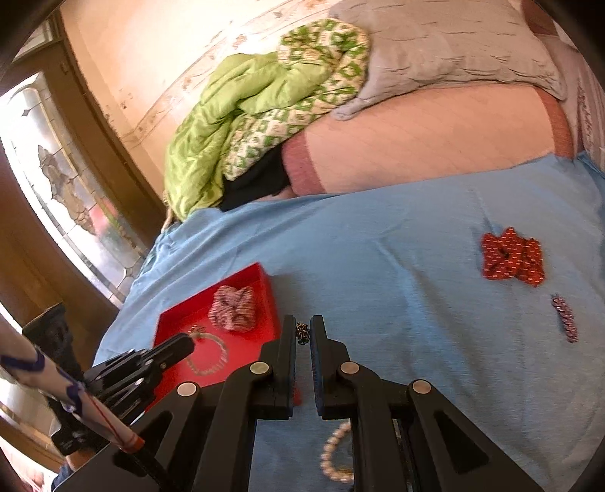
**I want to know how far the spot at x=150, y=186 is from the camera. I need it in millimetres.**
1058

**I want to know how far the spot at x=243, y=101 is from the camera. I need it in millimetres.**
555

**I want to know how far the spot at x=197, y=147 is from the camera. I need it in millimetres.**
629

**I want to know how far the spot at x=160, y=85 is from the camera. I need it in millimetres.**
729

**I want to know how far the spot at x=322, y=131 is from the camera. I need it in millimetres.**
509

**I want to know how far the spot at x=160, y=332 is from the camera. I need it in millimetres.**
361

